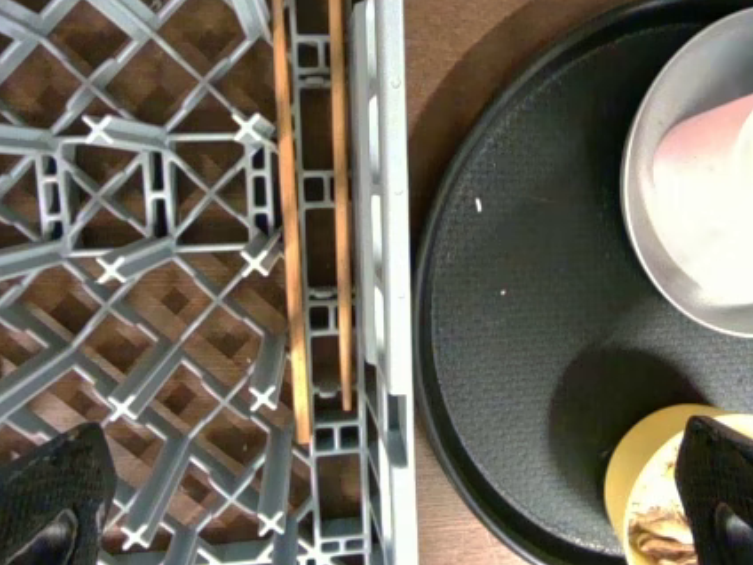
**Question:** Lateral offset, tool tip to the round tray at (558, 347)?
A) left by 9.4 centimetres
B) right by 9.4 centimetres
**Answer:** B

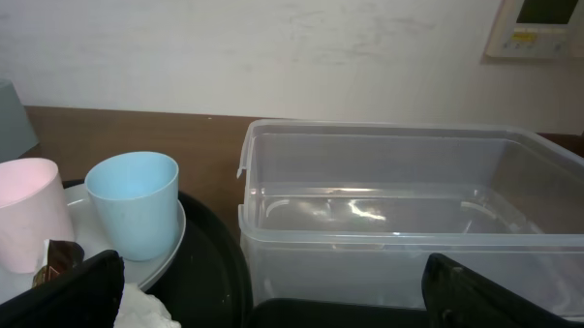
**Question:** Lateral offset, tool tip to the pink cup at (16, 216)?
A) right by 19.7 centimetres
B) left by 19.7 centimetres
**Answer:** B

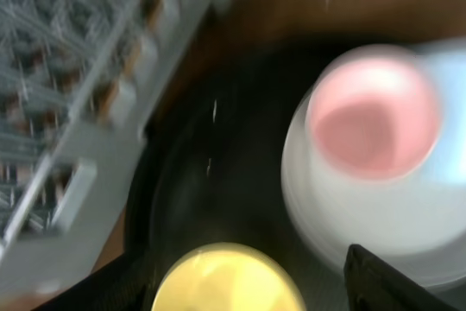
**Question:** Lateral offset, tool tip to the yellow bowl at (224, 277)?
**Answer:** left by 1.9 centimetres

